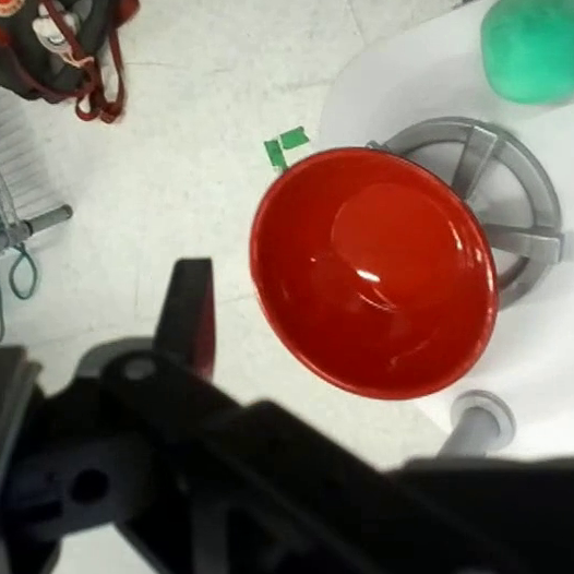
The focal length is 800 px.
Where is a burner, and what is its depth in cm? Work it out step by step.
Position in the image: (463, 150)
Edges: (428, 120), (548, 268)
Size in pixels = √((548 − 428)² + (268 − 120)²) = 191 px
Real size ≈ 12.5 cm
Depth = focal length × real size ÷ size in pixels = 800 × 12.5 ÷ 191 = 52.4 cm
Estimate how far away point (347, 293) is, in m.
0.561
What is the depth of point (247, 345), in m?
1.323
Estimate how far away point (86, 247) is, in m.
1.451
